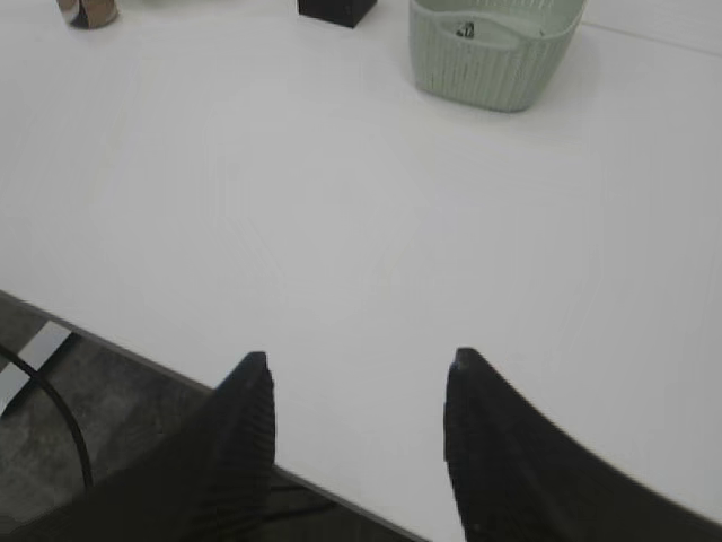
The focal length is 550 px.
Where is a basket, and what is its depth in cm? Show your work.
Position in the image: (496, 57)
Edge pixels: (411, 56), (562, 56)
Size in the image = 562 - 411 = 151 px
Physical size ≈ 13.6 cm
Depth = focal length · physical size / size in the image = 550 · 13.6 / 151 = 49.5 cm
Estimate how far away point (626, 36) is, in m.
0.63
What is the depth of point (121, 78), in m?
0.56
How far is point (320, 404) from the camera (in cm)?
35.6
